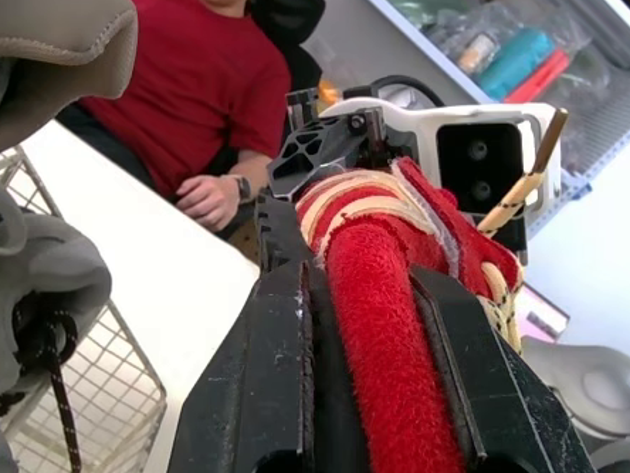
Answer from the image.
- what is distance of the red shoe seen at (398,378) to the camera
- about 2.6 inches
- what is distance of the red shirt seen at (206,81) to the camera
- about 44.4 inches
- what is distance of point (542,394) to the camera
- about 2.5 inches
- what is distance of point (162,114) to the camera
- about 44.0 inches
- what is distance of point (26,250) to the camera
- about 8.7 inches
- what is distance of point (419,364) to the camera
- about 2.6 inches
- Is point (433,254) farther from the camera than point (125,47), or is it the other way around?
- point (125,47)
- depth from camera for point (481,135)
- about 8.4 inches
